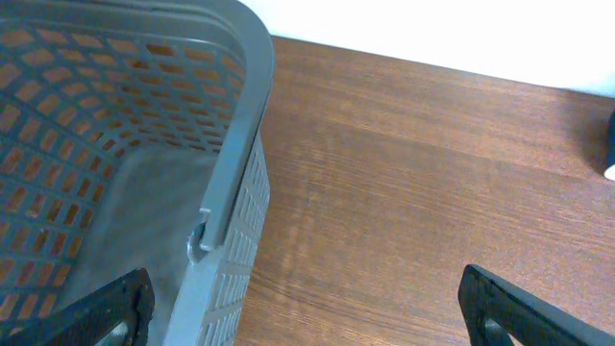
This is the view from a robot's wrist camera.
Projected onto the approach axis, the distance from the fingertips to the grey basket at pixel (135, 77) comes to 25.8 centimetres.
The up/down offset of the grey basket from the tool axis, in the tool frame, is 2.1 centimetres up.
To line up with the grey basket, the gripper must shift left.
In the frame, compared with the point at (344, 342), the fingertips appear higher.
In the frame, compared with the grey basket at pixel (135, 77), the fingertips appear lower.
